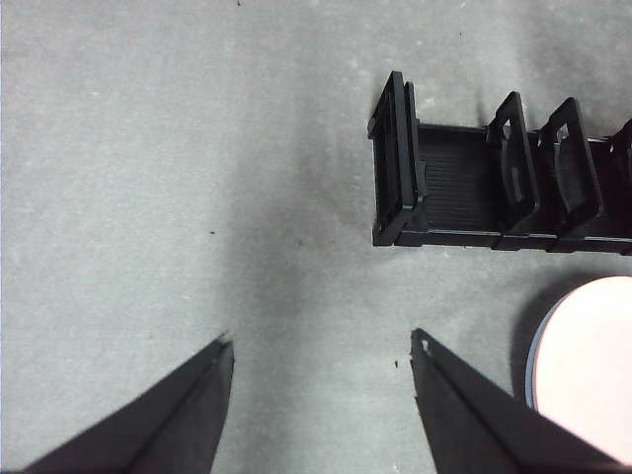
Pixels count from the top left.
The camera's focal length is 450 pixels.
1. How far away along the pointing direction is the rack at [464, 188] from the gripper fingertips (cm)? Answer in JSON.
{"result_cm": 30.1}
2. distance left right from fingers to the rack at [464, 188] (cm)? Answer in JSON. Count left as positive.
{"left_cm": -13.0}
